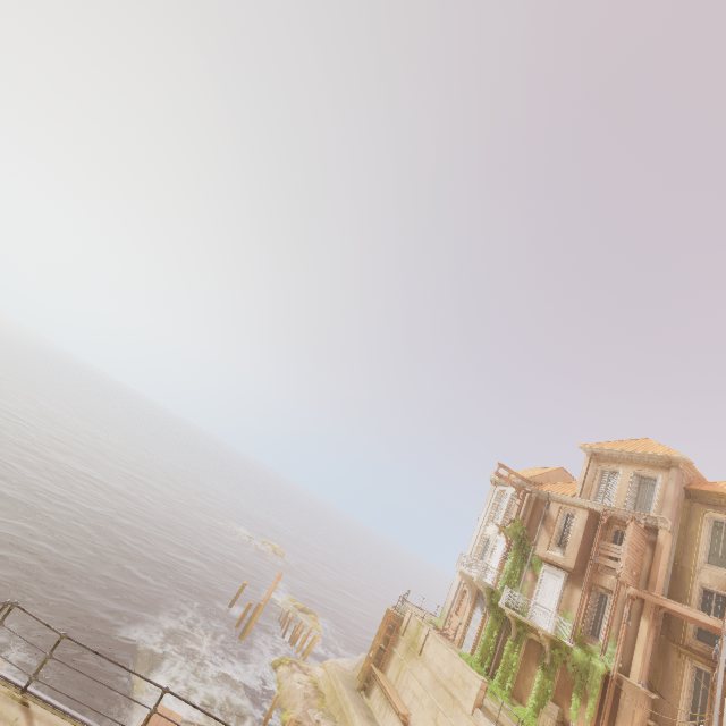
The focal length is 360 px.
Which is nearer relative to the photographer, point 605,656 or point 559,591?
point 605,656

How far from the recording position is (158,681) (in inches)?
769

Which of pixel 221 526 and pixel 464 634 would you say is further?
pixel 221 526

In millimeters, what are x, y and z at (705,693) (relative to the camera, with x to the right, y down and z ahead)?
(16429, 15884, 17438)

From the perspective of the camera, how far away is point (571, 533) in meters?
23.9

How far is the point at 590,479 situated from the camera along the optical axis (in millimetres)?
25391

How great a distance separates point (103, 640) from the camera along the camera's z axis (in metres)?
21.6

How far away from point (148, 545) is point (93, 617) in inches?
675

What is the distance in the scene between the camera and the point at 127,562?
32.6 meters

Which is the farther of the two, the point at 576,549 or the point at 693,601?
the point at 576,549

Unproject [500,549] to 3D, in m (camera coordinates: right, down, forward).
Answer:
(10.57, 14.31, 27.84)

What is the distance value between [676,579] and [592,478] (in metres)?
6.64

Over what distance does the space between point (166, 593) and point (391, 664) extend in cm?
2011

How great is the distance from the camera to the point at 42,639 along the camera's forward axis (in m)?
19.1

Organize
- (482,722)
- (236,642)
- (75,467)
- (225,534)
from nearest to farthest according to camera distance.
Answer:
(482,722) < (236,642) < (75,467) < (225,534)

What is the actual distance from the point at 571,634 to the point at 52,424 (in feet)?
274

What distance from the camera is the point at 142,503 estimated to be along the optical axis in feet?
170

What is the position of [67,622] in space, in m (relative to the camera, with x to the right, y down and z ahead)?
(-17.40, 15.26, 21.38)

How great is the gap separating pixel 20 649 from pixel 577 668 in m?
28.4

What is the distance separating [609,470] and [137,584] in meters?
37.4

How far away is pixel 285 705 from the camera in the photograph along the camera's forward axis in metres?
23.2

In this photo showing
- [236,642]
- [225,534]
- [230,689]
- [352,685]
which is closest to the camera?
[230,689]

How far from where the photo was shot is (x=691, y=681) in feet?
58.7
